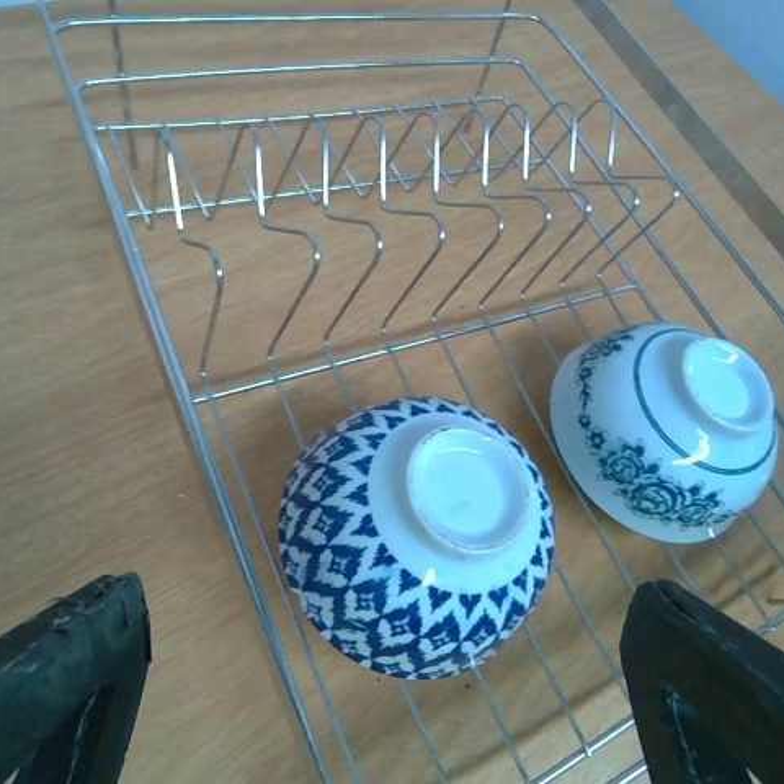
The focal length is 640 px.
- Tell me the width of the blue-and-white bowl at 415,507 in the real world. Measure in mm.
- Just about 105 mm.
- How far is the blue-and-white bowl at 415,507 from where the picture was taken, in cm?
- It's about 21.8 cm away.
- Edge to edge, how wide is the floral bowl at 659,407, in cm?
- Looks like 10.1 cm.
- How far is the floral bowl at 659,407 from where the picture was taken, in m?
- Roughly 0.286 m.
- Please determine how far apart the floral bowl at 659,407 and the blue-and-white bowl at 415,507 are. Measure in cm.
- I'd say 13.5 cm.
